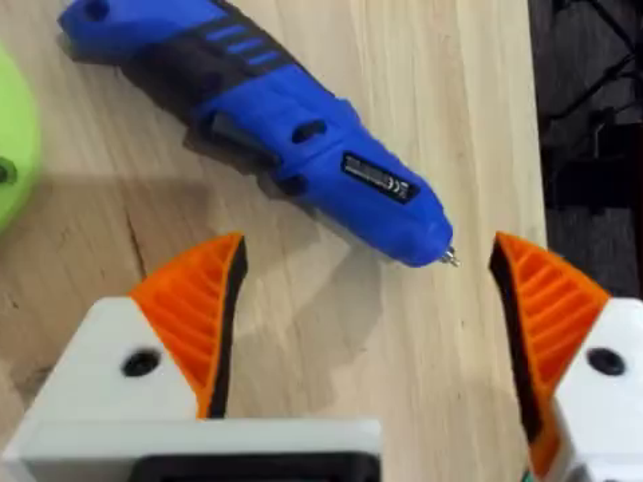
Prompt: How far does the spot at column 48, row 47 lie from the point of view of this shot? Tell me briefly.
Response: Looks like 0.194 metres.

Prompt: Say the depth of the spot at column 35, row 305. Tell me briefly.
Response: Depth: 0.198 metres.

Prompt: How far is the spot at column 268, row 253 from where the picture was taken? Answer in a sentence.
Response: I'd estimate 0.261 metres.

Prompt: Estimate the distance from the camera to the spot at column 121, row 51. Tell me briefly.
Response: 0.194 metres from the camera.

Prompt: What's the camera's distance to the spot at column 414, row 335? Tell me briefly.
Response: Maybe 0.340 metres.

